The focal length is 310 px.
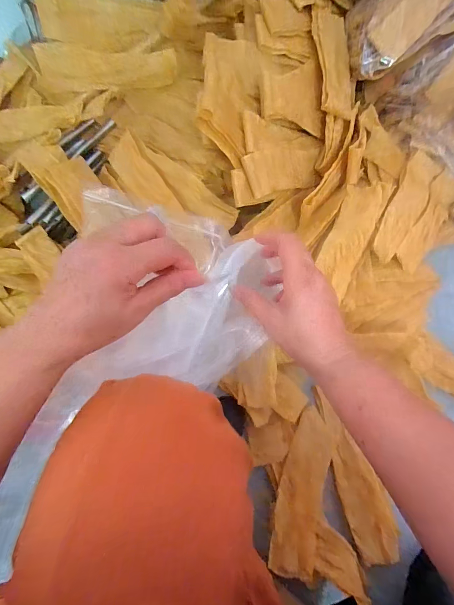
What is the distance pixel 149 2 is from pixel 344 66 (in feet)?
1.500

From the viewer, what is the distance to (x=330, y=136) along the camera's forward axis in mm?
714

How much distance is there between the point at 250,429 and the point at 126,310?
0.475 m

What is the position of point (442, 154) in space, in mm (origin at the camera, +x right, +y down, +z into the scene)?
(514, -355, 737)

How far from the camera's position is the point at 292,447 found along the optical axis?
60.6cm

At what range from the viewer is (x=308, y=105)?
0.700 meters

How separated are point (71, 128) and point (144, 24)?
0.282m

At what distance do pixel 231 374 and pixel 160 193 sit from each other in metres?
0.403

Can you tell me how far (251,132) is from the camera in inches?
24.02

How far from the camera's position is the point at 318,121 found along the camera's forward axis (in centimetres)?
71.1

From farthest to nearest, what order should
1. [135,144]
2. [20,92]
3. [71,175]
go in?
[20,92]
[135,144]
[71,175]

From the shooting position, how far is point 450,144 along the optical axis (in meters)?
0.727

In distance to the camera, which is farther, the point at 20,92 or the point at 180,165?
the point at 20,92

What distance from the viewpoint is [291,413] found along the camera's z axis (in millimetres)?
624

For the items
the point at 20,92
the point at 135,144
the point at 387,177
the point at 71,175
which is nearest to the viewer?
the point at 71,175

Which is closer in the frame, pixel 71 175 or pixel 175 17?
pixel 71 175

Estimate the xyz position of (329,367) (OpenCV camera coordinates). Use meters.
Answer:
(0.088, 0.055, 0.264)

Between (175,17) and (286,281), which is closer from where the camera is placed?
(286,281)

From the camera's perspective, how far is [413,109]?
74.7 centimetres

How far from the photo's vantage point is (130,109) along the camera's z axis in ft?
2.376

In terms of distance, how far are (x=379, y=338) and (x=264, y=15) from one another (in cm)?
76.0

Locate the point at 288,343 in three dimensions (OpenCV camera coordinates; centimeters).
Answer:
(5.6, 3.7, 28.1)

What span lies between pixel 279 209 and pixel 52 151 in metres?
0.486
